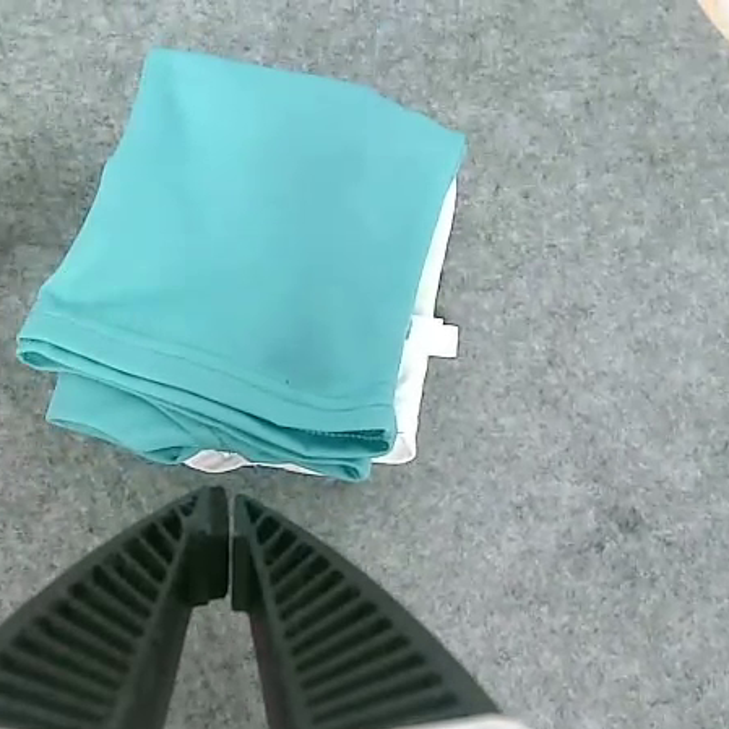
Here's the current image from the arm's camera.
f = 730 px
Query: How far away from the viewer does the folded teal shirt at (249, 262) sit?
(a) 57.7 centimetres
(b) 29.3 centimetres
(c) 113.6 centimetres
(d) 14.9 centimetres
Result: (b) 29.3 centimetres
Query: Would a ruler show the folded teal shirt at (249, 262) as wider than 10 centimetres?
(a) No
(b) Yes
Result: (b) Yes
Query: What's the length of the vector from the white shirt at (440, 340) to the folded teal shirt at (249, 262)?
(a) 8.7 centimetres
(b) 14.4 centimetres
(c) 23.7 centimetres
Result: (a) 8.7 centimetres
